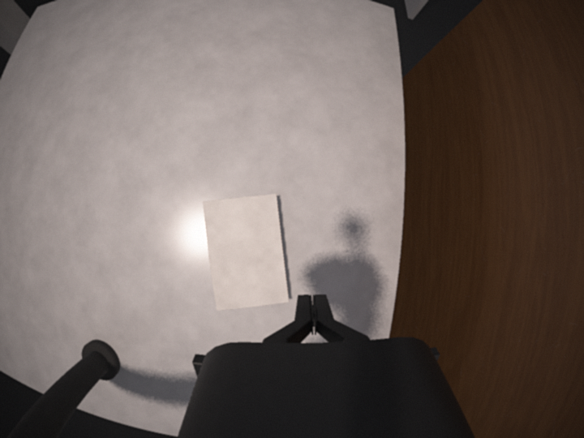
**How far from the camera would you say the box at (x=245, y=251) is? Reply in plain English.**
The z-distance from the camera to the box at (x=245, y=251) is 44.4cm.

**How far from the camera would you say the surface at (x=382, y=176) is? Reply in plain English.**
The z-distance from the camera to the surface at (x=382, y=176) is 52.4cm.

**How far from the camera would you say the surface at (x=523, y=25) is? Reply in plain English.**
The z-distance from the camera to the surface at (x=523, y=25) is 33.1cm.

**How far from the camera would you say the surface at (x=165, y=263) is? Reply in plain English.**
The z-distance from the camera to the surface at (x=165, y=263) is 45.7cm.

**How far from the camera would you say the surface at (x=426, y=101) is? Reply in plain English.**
The z-distance from the camera to the surface at (x=426, y=101) is 76.7cm.

